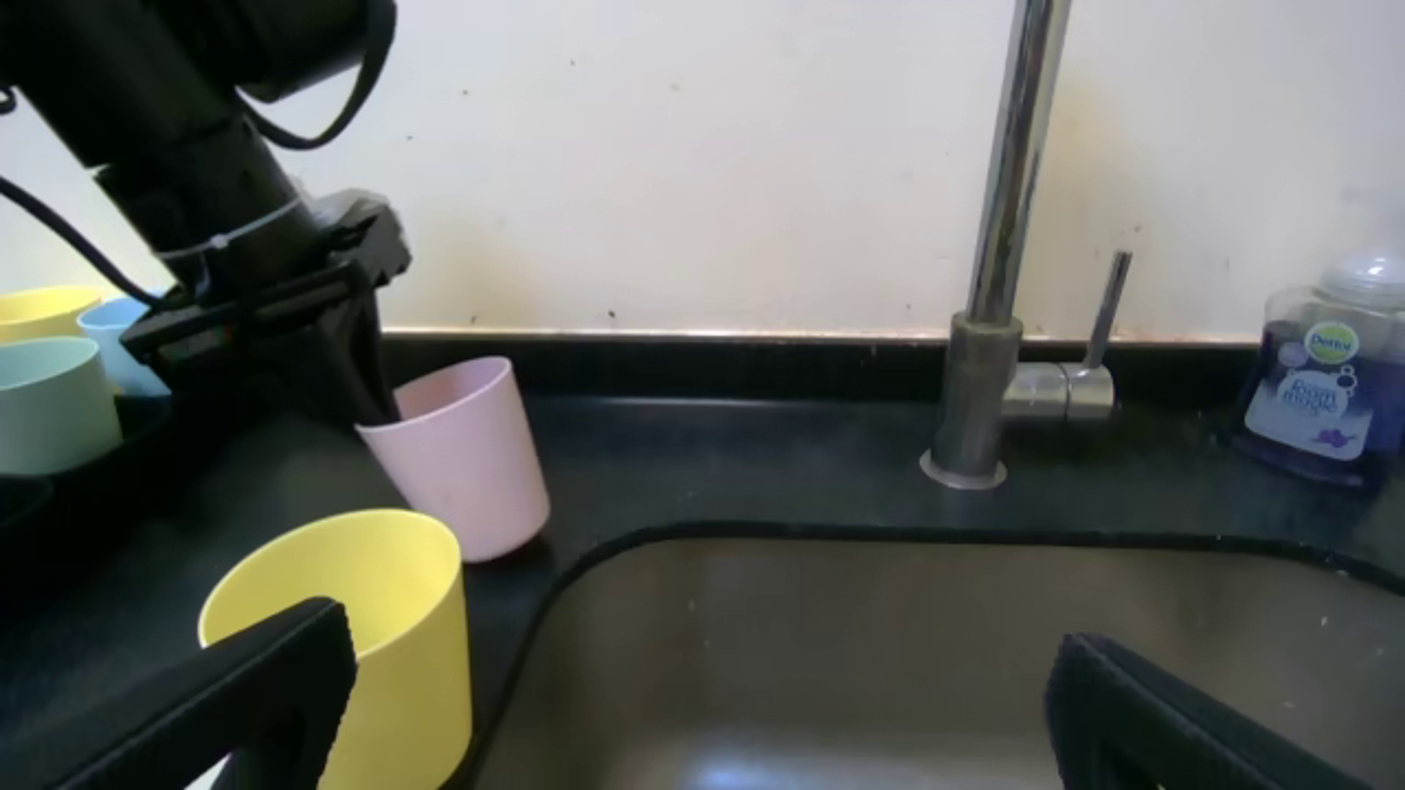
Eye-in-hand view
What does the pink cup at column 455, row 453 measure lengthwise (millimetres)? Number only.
93
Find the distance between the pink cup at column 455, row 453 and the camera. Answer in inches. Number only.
12.2
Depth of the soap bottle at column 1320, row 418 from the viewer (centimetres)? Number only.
39.3
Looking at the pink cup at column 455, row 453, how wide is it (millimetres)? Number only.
61
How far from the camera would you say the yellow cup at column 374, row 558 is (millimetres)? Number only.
271
